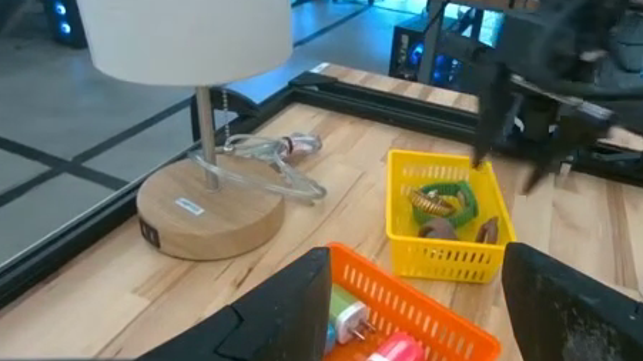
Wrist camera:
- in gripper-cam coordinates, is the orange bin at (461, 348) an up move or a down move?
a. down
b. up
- a. down
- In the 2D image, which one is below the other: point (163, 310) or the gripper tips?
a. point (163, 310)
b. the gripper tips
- a. point (163, 310)
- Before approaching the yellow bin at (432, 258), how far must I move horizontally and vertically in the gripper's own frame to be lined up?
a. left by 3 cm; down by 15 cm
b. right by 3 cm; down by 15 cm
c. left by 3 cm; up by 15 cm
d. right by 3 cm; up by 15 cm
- b. right by 3 cm; down by 15 cm
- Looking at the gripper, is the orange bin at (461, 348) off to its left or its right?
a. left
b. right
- b. right
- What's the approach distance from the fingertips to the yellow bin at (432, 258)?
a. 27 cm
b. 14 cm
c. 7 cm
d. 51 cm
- a. 27 cm
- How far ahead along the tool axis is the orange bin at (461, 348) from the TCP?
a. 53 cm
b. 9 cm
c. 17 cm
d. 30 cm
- c. 17 cm
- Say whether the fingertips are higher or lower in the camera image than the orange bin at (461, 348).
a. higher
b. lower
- a. higher
